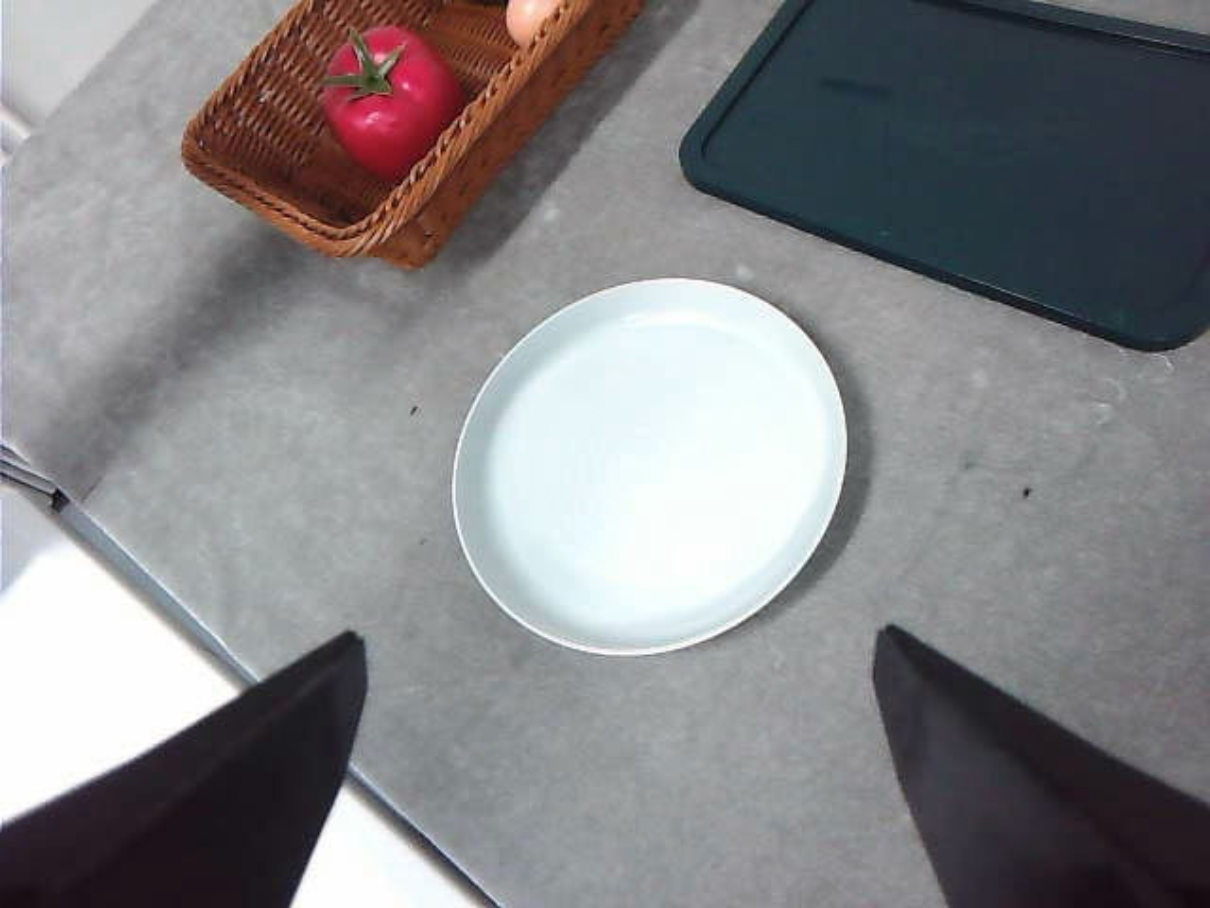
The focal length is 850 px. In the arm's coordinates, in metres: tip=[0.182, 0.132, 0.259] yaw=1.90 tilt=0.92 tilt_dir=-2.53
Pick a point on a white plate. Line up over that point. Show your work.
White plate: at (651, 464)
Spot straight below the gripper: (830, 823)
Gap right in the picture ~ -0.065 m
Gap up in the picture ~ 0.154 m
Picture right, in the arm's axes = (cos(yaw), sin(yaw)) = (cos(1.90), sin(1.90)) = (-0.323, 0.946)
Picture up, in the arm's axes = (-sin(yaw), cos(yaw)) = (-0.946, -0.323)
Move = gap right * picture right + gap up * picture up = -0.065 * (-0.323, 0.946) + 0.154 * (-0.946, -0.323) = (-0.125, -0.111) m
Target = tip + move = (0.182, 0.132) + (-0.125, -0.111) = (0.057, 0.021) m
Length of the move = sqrt((-0.125)**2 + (-0.111)**2) = 0.167 m
Lined up before moving (within 0.02 m)? 0.167 >= 0.02, so no
